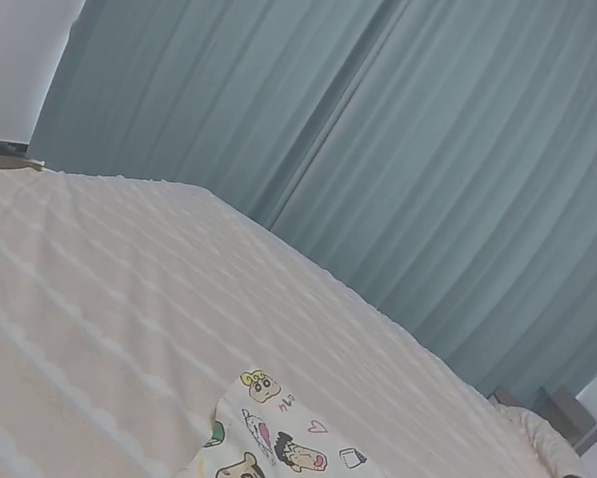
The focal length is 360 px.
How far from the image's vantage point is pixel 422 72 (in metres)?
1.53

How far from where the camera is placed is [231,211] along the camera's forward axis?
4.296ft

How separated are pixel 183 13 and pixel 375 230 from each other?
1372 mm

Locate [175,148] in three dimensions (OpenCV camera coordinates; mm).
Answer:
(-575, -463, 1702)

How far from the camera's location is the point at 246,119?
164.4 centimetres

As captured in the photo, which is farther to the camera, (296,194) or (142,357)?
(296,194)

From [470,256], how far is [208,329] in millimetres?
1397

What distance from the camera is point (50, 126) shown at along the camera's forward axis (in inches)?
71.28

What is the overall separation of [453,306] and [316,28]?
52.33 inches

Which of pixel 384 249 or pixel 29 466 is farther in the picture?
pixel 384 249

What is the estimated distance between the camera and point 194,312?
1.520 feet

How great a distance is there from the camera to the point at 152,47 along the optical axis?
66.16 inches

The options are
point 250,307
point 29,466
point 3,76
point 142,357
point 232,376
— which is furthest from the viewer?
point 3,76

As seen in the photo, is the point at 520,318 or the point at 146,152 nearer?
the point at 520,318

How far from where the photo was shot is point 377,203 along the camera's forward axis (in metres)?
1.59

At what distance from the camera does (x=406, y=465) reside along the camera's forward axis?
0.45 m

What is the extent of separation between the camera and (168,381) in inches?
12.01

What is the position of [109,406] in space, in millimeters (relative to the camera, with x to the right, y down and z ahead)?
(-147, 129, 231)

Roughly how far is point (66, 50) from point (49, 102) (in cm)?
32.5

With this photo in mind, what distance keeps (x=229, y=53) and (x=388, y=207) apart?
988mm

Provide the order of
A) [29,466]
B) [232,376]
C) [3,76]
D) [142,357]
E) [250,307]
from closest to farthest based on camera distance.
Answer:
[29,466]
[142,357]
[232,376]
[250,307]
[3,76]

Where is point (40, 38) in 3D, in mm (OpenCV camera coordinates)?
(-1293, -1217, 1589)

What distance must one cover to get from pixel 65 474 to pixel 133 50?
203.4 cm
